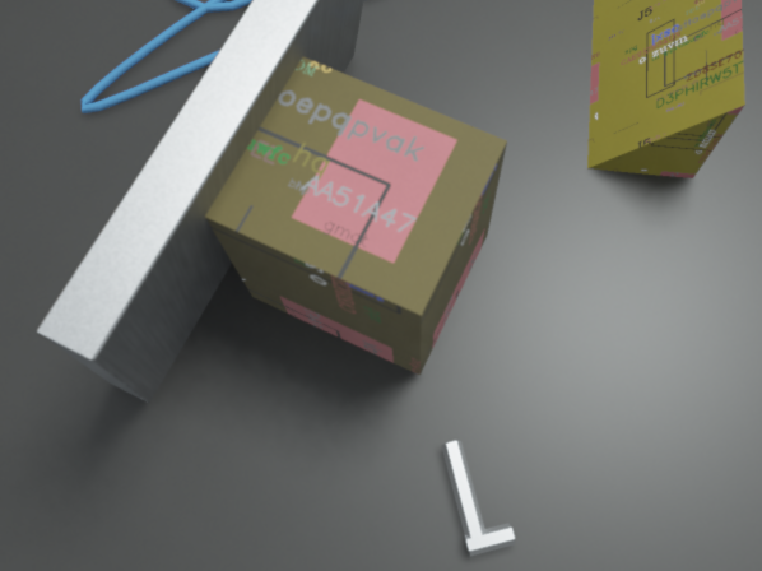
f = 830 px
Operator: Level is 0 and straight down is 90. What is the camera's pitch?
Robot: Roughly 71°
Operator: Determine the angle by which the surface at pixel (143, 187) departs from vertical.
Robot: Roughly 80°
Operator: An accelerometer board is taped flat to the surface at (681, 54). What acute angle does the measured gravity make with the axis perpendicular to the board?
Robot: Roughly 53°
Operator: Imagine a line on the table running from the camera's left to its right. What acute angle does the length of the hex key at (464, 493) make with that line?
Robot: Roughly 77°
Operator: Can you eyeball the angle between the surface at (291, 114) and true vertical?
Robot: Roughly 90°
